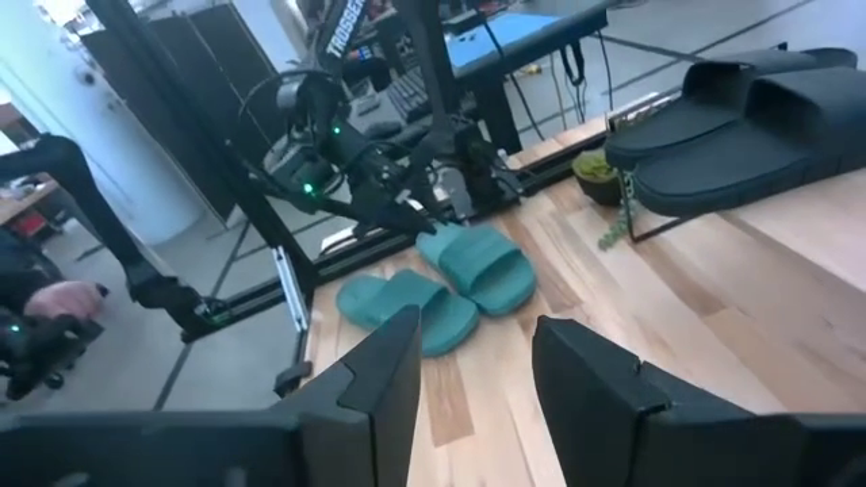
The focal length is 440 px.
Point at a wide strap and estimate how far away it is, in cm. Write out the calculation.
Location: (479, 248)
Endpoints: (448, 277), (500, 234)
Size in the image = √((500 - 448)² + (277 - 234)²) = 67 px
Actual size ≈ 9.6 cm
Distance from the camera = focal length × actual size / size in the image = 440 × 9.6 / 67 = 63.0 cm
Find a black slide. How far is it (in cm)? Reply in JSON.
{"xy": [708, 107], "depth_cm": 43.5}
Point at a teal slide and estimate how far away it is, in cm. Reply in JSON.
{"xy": [371, 296], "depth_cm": 64.7}
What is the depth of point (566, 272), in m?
0.593
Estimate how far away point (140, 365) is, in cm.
262.5
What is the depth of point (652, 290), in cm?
51.3
